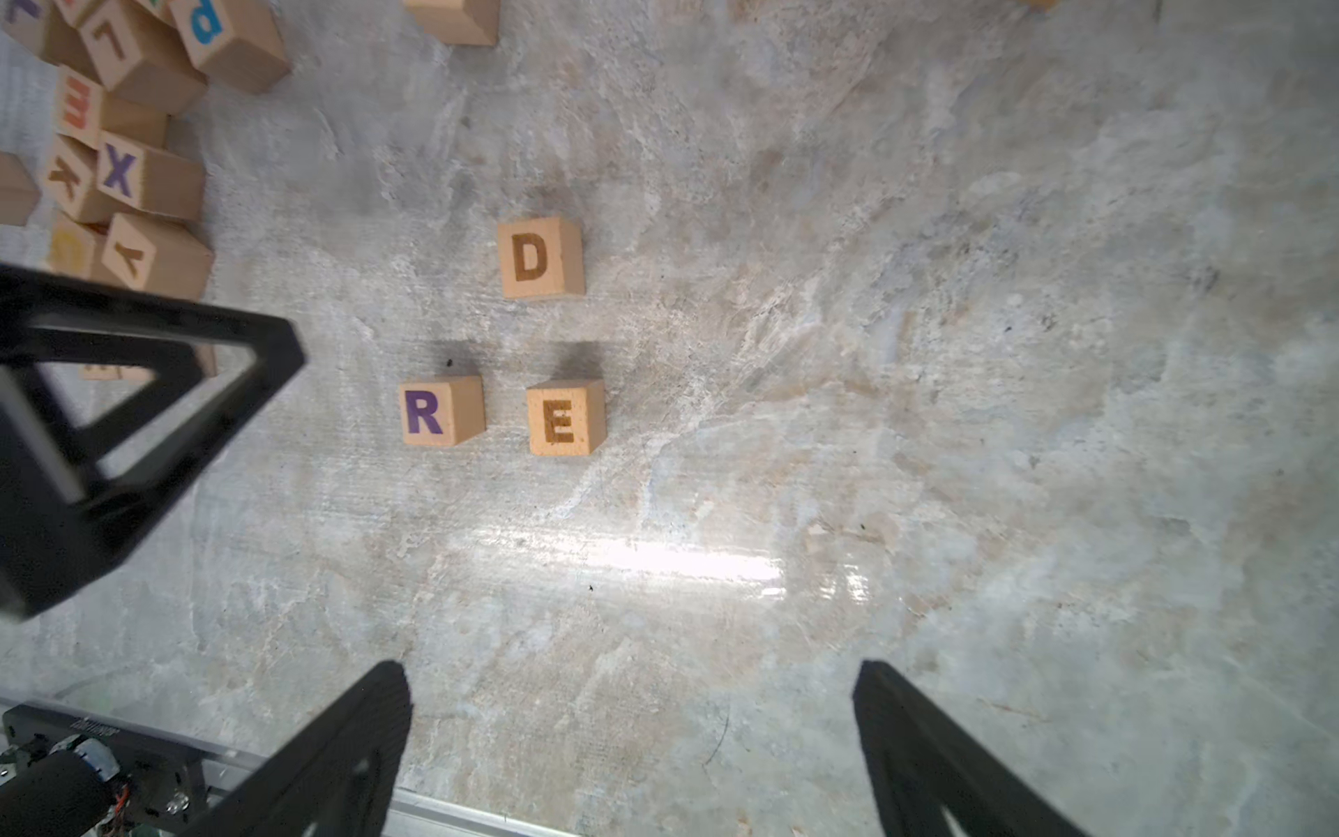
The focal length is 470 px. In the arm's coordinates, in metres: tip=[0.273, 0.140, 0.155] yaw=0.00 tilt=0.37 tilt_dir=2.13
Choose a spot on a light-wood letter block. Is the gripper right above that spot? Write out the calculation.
Light-wood letter block: at (439, 405)
Going straight down, the gripper lands at: (702, 481)
Gap right in the picture ≈ -0.124 m
Gap up in the picture ≈ 0.036 m
Picture right, in the arm's axes = (cos(yaw), sin(yaw)) = (cos(0.00), sin(0.00)) = (1.000, 0.000)
Picture up, in the arm's axes = (-sin(yaw), cos(yaw)) = (0.000, 1.000)
Move = gap right · picture right + gap up · picture up = -0.124 · (1.000, 0.000) + 0.036 · (0.000, 1.000) = (-0.124, 0.036) m
Goal = tip + move = (0.273, 0.140) + (-0.124, 0.036) = (0.149, 0.176) m
Distance to move = √((-0.124)² + 0.036²) = 0.129 m
Lined up (within 0.02 m)? 0.129 ≥ 0.02, so no
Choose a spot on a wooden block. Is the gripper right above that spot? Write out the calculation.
Wooden block: at (565, 405)
Going straight down, the gripper lands at: (702, 481)
Gap right in the picture ≈ -0.060 m
Gap up in the picture ≈ 0.038 m
Picture right, in the arm's axes = (cos(yaw), sin(yaw)) = (cos(0.00), sin(0.00)) = (1.000, 0.000)
Picture up, in the arm's axes = (-sin(yaw), cos(yaw)) = (0.000, 1.000)
Move = gap right · picture right + gap up · picture up = -0.060 · (1.000, 0.000) + 0.038 · (0.000, 1.000) = (-0.060, 0.038) m
Goal = tip + move = (0.273, 0.140) + (-0.060, 0.038) = (0.213, 0.178) m
Distance to move = √((-0.060)² + 0.038²) = 0.071 m
Lined up (within 0.02 m)? 0.071 ≥ 0.02, so no
